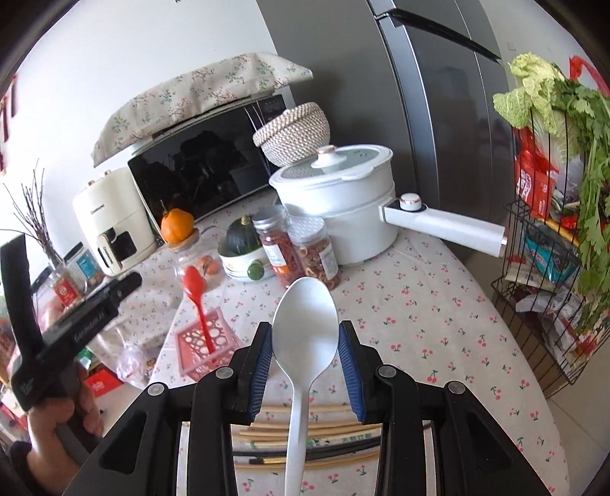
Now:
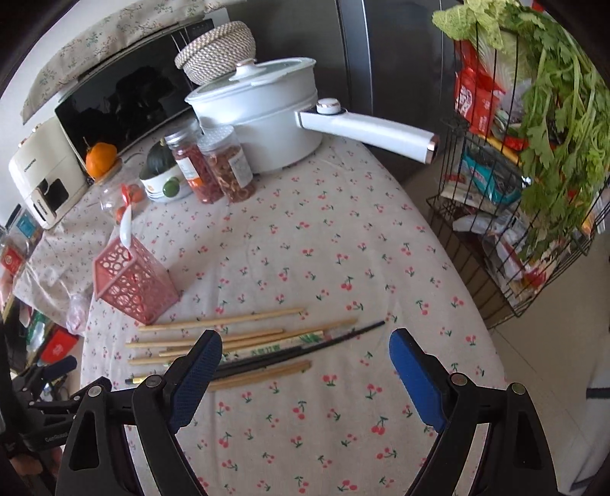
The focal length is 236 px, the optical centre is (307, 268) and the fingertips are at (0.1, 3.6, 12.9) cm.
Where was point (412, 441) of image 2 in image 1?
out of view
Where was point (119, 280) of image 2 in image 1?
[210, 361]
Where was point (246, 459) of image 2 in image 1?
out of view
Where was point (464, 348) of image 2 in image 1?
[528, 424]
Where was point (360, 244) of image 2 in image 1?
[442, 339]
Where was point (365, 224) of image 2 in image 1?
[446, 318]
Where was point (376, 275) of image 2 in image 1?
[457, 367]
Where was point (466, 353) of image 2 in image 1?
[530, 428]
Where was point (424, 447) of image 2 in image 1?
out of view
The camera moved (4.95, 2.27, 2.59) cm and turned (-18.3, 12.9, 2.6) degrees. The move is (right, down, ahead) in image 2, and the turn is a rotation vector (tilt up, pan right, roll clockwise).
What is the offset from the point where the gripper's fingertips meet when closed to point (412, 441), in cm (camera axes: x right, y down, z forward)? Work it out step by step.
Match in image 1: out of view, so can't triangulate
Depth by eye: about 14.9 cm
Right of the camera: about 9.2 cm
Down from the camera: about 15.1 cm
From the fingertips = (right, down, depth) - fingertips = (9.2, 15.1, 14.9) - (0.1, 3.6, 12.9) = (9.1, 11.5, 2.0) cm
Between the fingers? no
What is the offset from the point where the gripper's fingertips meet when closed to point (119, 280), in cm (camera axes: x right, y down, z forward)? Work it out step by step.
Match in image 1: (210, 361)
Lens distortion: too large to triangulate
Depth by eye: about 19.5 cm
Right of the camera: about -20.4 cm
Down from the camera: about 1.3 cm
From the fingertips = (right, down, depth) - fingertips = (-20.4, 1.3, 19.5) - (0.1, 3.6, 12.9) = (-20.5, -2.3, 6.6) cm
Between the fingers? no
